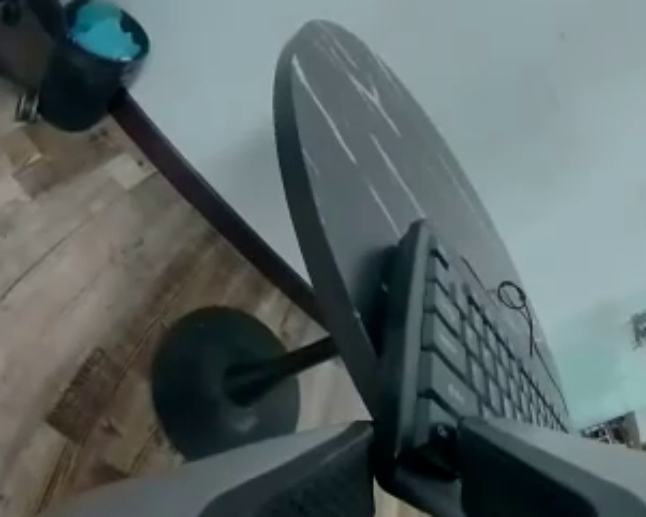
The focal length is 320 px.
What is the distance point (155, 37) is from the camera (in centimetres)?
75.3

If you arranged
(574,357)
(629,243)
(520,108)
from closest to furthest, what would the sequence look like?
(520,108) < (629,243) < (574,357)

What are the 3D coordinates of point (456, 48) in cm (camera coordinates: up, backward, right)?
(46.9, -59.7, 26.4)

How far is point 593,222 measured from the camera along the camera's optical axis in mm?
712

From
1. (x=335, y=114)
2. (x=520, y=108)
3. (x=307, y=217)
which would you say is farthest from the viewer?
(x=520, y=108)

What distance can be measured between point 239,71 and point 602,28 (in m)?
0.861

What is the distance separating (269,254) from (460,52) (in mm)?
813

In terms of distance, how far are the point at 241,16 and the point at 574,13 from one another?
75.0 centimetres

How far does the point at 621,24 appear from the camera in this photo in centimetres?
43.2

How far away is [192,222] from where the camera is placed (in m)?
1.039

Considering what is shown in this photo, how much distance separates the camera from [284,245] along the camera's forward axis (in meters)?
1.012

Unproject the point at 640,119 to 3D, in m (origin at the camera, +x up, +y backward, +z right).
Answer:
(0.374, -0.525, 0.765)

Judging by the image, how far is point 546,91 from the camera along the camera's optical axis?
1.909 feet

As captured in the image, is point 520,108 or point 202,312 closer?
point 520,108

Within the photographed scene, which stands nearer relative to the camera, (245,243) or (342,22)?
(342,22)

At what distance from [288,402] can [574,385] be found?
3.616 feet

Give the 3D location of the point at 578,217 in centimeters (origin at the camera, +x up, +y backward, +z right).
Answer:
(12.4, -72.1, 70.5)

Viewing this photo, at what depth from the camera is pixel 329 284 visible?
0.130m

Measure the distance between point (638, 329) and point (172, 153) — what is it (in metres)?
1.550

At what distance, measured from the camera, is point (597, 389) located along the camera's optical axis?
0.974 m

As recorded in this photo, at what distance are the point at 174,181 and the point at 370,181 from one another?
3.245ft

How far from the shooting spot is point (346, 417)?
1.107m
